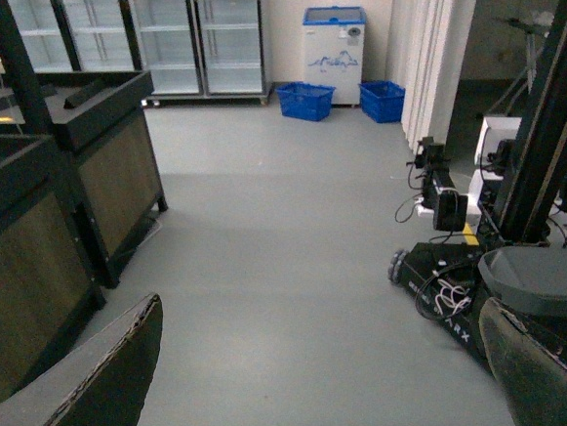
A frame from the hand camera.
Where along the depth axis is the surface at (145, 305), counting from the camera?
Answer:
9.1 centimeters
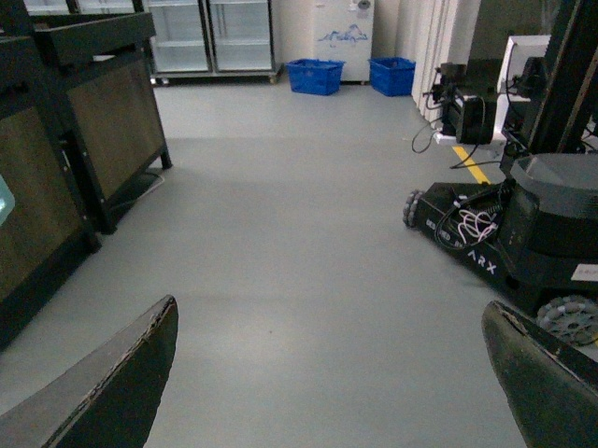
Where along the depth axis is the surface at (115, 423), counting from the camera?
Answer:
7.2 centimeters
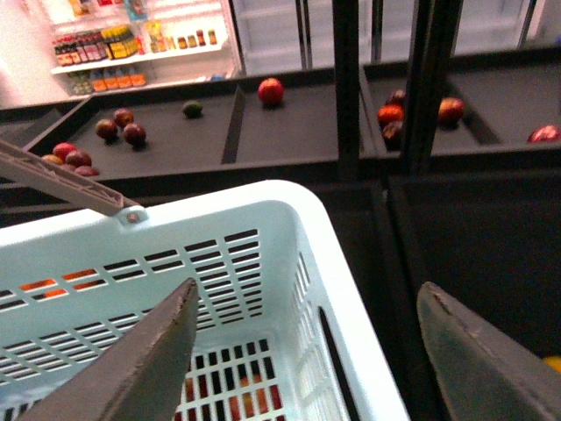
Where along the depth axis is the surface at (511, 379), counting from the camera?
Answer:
6.5 centimeters
